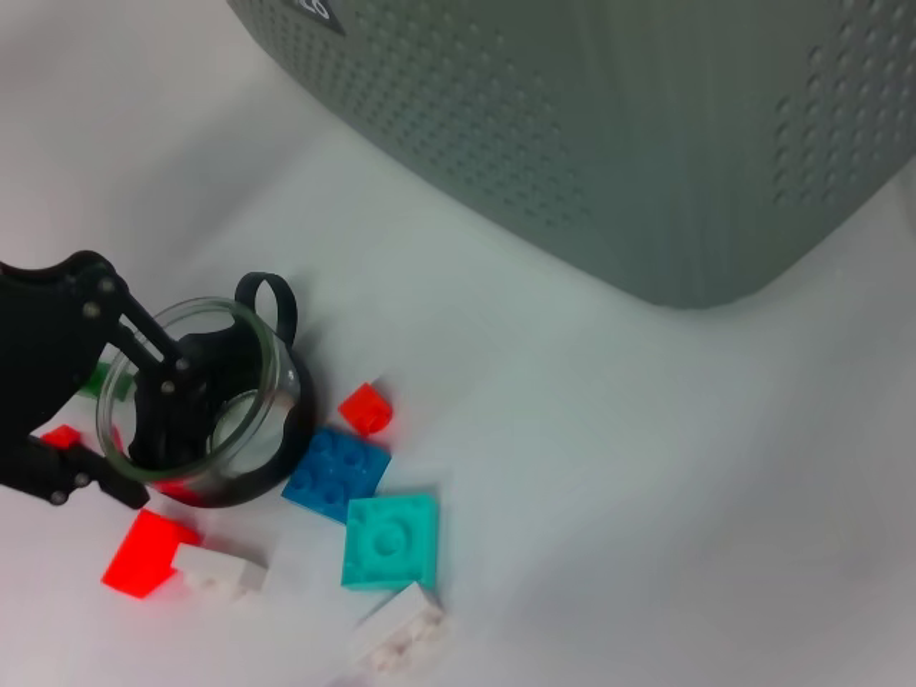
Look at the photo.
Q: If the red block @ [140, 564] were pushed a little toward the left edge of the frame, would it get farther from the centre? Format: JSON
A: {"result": "yes"}
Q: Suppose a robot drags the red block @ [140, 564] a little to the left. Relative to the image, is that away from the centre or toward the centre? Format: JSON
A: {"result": "away from the centre"}
